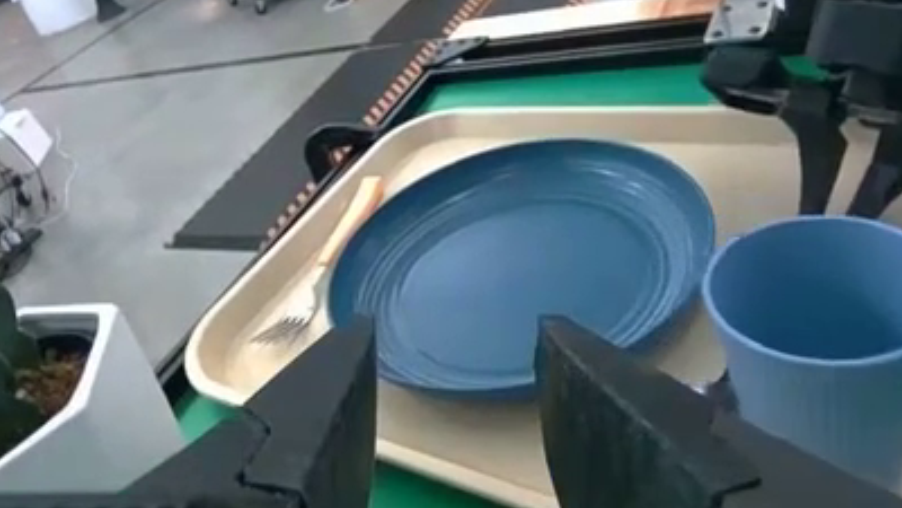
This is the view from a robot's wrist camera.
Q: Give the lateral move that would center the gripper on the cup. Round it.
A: 0.15 meters right.
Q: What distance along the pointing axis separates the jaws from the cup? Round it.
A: 0.13 meters.
